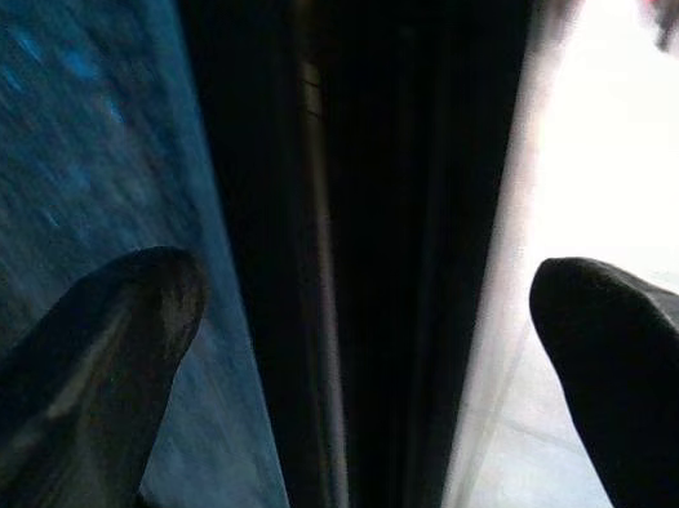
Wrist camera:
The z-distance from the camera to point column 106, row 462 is 6.3 cm.
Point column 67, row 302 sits 7.0 cm from the camera.
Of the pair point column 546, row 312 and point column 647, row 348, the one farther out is point column 546, row 312.
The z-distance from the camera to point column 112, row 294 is 7.1 cm.
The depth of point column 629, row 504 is 7.3 cm.
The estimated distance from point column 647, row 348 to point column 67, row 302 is 7.9 cm.
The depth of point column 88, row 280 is 7.5 cm.
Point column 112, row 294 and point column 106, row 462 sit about 2.2 cm from each other.
